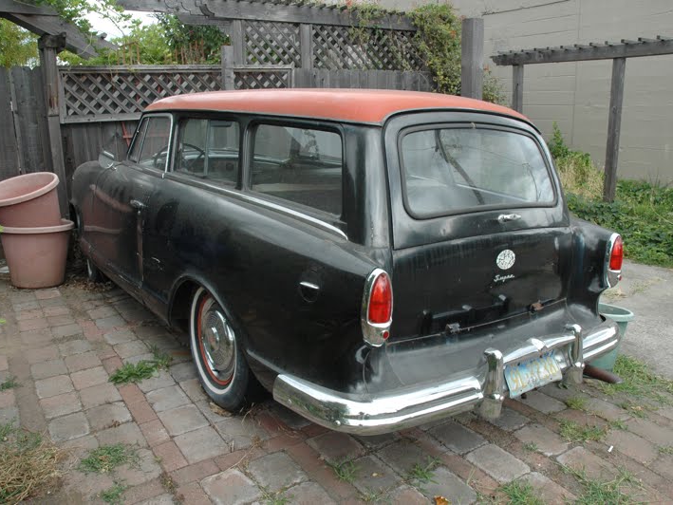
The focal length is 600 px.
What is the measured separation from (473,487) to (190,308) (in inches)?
75.4

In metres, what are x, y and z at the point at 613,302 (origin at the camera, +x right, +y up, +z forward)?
(2.32, -0.42, 5.03)

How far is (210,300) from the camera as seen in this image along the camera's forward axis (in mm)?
3346

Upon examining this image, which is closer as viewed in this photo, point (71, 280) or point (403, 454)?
point (403, 454)

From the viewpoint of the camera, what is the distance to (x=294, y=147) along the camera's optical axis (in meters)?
3.01

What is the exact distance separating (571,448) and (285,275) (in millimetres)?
1699

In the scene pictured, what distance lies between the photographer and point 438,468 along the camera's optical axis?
2.83 metres

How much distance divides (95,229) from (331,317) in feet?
9.91

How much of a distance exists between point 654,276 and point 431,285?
4.01m

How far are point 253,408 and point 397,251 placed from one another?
4.51 feet

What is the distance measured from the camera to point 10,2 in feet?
17.6

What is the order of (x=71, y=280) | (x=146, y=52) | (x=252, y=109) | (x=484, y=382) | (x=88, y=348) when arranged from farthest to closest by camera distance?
(x=146, y=52) → (x=71, y=280) → (x=88, y=348) → (x=252, y=109) → (x=484, y=382)

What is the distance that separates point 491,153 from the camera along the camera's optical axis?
10.1 feet

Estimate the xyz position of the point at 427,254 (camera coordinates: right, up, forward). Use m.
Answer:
(0.40, -0.01, 2.63)

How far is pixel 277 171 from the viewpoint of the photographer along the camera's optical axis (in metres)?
3.12

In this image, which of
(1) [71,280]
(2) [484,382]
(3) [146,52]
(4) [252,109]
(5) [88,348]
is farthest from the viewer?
(3) [146,52]

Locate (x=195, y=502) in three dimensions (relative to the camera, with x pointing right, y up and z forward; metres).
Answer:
(-0.61, -1.08, 2.55)

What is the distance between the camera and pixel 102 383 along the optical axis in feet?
11.8

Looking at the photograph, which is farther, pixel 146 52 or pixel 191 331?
pixel 146 52

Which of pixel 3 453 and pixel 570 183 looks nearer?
pixel 3 453

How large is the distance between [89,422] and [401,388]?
70.1 inches

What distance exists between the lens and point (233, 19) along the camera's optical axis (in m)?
7.48

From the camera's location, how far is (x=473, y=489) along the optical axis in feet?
8.80
